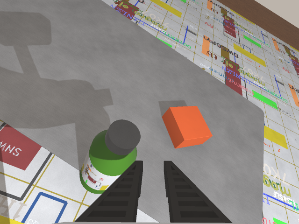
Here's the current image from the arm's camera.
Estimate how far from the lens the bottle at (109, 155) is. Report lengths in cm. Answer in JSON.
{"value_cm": 18.8}

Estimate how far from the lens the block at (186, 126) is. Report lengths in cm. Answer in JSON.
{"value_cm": 33.0}

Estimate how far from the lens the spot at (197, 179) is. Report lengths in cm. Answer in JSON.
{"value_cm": 31.8}

